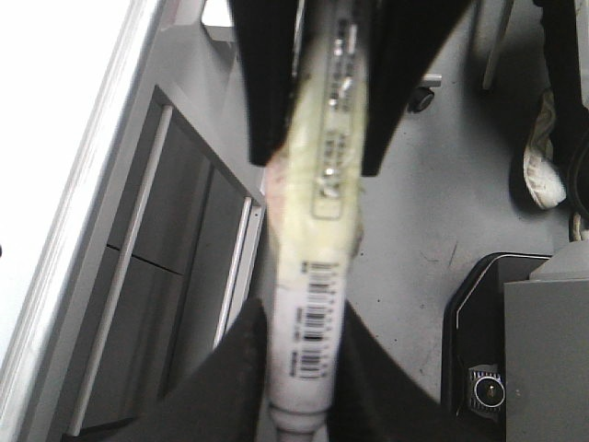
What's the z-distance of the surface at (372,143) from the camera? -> 96 mm.
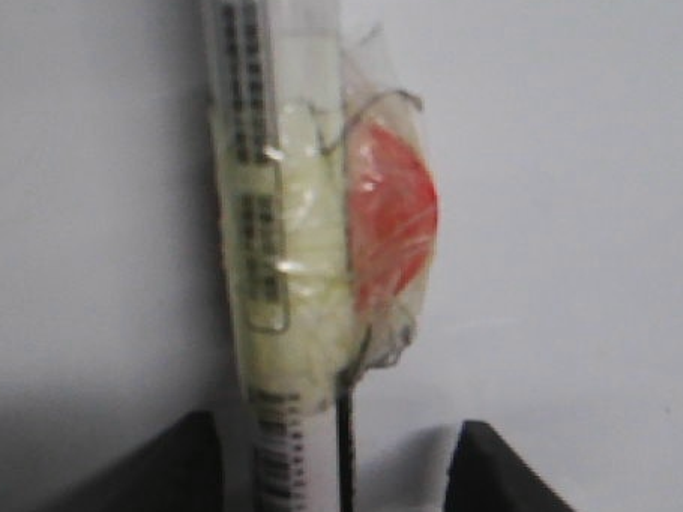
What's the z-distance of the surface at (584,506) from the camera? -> 144 mm.
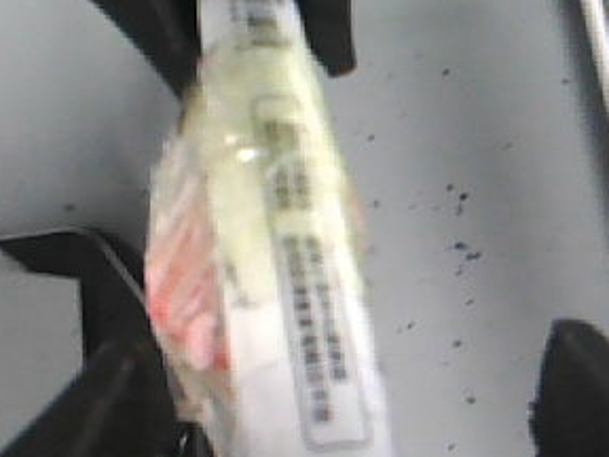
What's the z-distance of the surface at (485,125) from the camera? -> 1128 mm.
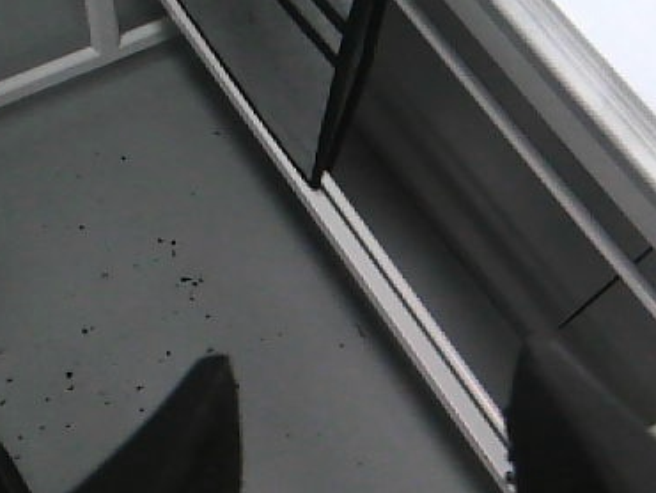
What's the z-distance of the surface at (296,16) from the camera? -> 601 mm.
